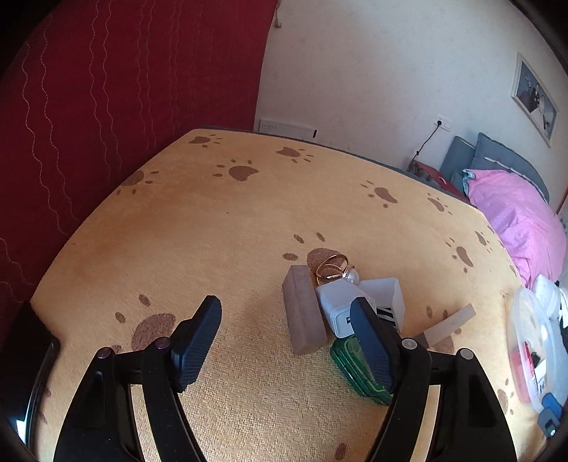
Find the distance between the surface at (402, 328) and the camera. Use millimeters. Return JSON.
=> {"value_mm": 161}
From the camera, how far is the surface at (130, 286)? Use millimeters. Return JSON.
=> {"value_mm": 142}
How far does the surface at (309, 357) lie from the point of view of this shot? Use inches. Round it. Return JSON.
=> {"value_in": 5}
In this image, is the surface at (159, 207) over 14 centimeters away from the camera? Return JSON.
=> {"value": true}
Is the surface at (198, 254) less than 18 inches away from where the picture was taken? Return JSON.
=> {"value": true}
